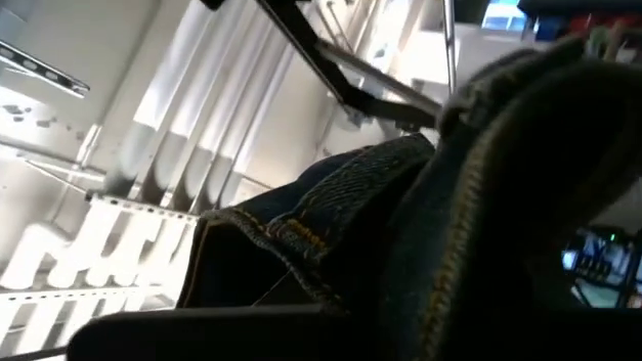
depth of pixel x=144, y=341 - 3.6 centimetres
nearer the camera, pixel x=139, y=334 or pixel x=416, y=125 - pixel x=139, y=334
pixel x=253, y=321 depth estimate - 3.5 centimetres
